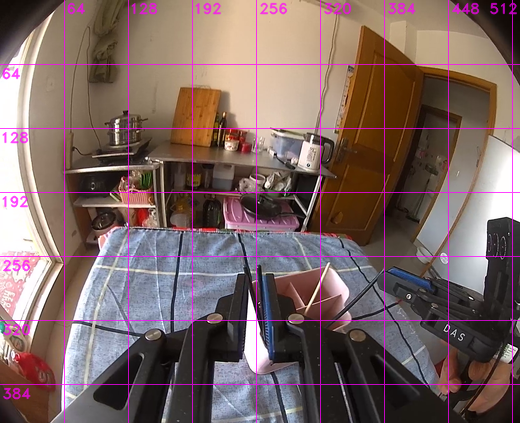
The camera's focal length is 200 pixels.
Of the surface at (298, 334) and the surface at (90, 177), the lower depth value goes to the surface at (298, 334).
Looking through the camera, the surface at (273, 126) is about 143.3 centimeters away.
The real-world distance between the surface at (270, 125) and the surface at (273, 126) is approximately 2.6 centimeters.
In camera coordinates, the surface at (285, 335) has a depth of 7.3 centimeters.
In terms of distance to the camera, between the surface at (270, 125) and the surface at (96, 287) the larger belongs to the surface at (270, 125).
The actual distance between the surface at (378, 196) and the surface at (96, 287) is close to 197.5 centimeters.
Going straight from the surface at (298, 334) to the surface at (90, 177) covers 154.1 centimeters.
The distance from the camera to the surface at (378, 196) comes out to 158.4 centimeters.
